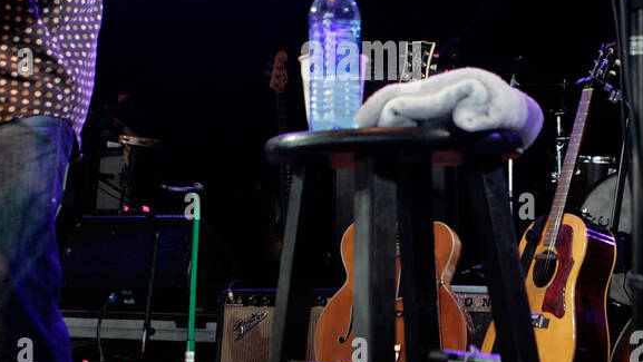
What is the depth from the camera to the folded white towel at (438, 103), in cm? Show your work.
Edge pixels: (364, 102), (543, 121)
Real span across the view ≈ 30.4 cm
Span in pixels = √((543 − 364)² + (121 − 102)²) = 180 px
Focal length ≈ 940 px
Distance = focal length × real span / span in pixels = 940 × 30.4 / 180 = 158.8 cm
